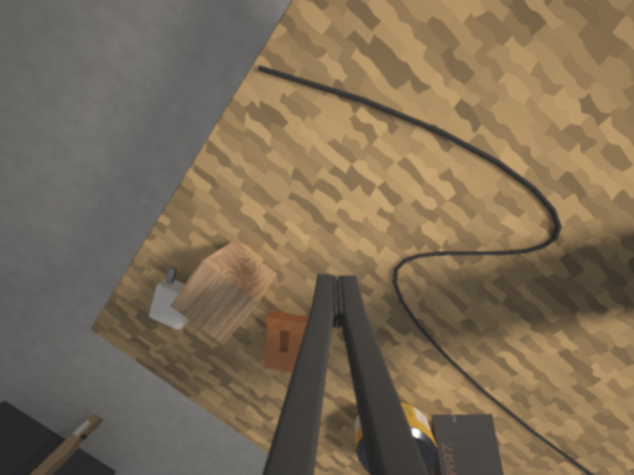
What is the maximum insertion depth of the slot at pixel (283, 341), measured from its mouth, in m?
0.007
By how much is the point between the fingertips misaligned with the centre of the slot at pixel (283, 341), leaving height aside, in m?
0.120
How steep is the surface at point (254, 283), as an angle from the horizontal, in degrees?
90
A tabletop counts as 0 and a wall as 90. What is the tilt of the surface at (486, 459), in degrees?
22
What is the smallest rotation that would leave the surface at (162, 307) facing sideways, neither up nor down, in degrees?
90
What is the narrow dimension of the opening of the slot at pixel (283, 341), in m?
0.010
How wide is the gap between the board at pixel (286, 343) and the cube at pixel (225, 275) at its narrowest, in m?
0.020
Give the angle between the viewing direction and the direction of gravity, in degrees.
16
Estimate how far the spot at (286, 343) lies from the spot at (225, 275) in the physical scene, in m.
0.116
